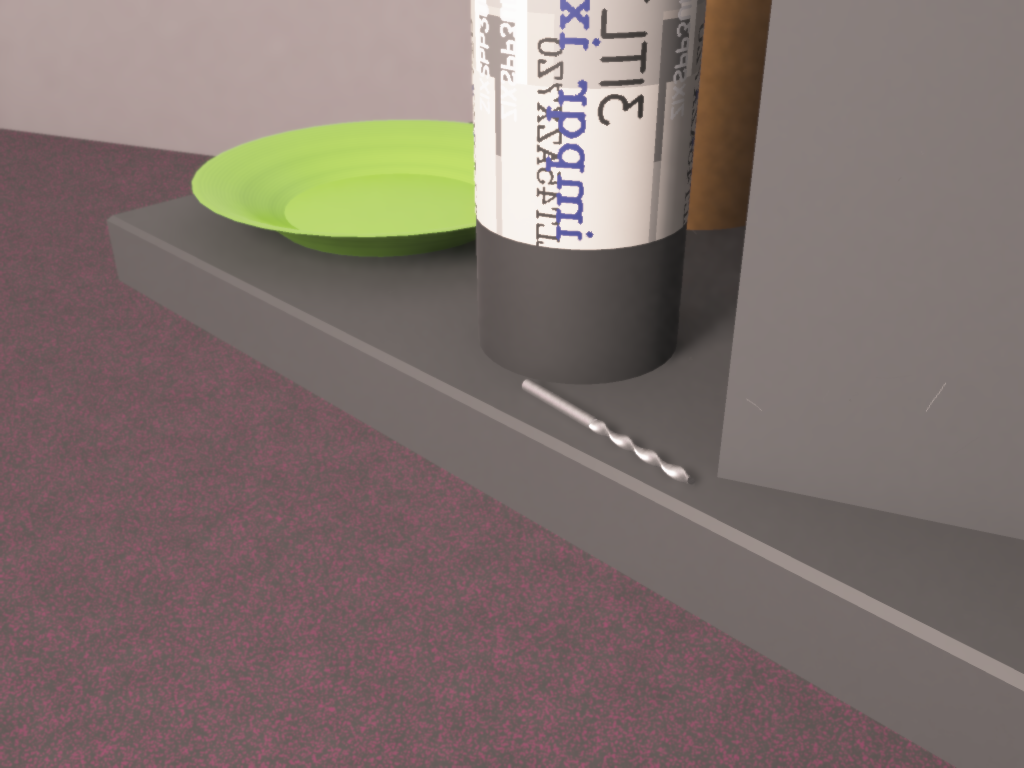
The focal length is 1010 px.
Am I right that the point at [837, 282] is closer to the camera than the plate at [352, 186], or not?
yes
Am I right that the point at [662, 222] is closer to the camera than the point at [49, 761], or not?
yes
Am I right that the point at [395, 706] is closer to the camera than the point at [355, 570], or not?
yes
